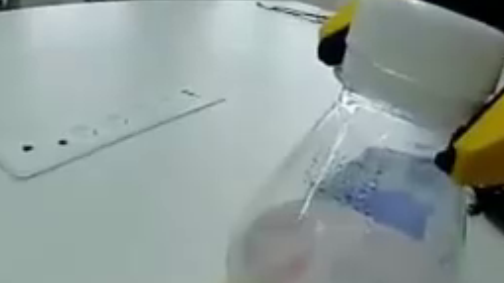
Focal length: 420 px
If the photo were rotated 180 degrees, would the white cap @ (418, 58) be to the left or right of the white power strip? Left
If the gripper drifted off the white power strip and ended up over the white cap @ (418, 58), which way did it drift, left or right? Right
Would the white cap @ (418, 58) need a longer hook than the white power strip to pull it in to the camera? No
